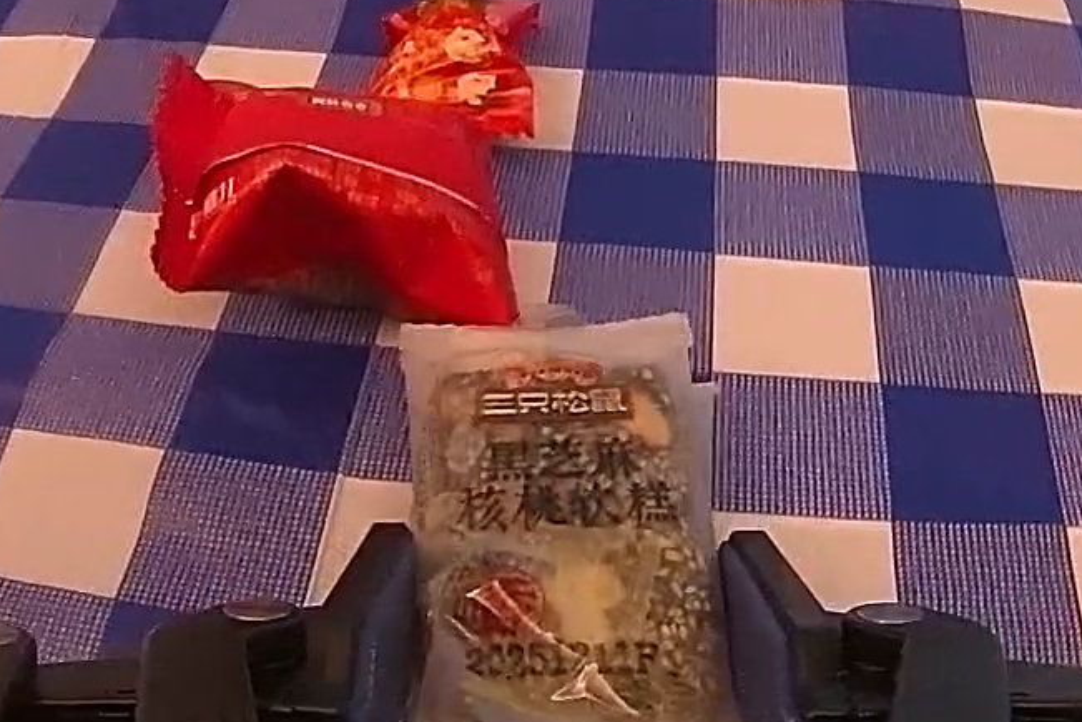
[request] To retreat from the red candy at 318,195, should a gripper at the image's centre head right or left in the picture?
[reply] right
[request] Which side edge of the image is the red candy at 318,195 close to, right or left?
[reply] left
